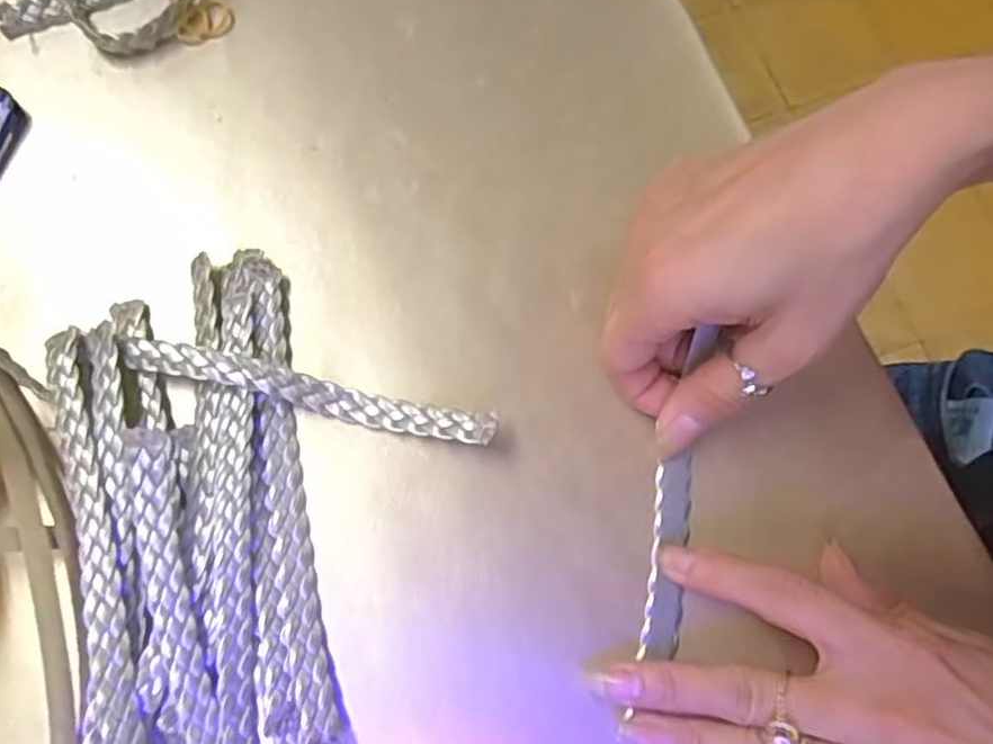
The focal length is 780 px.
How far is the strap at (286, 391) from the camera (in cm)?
28.5
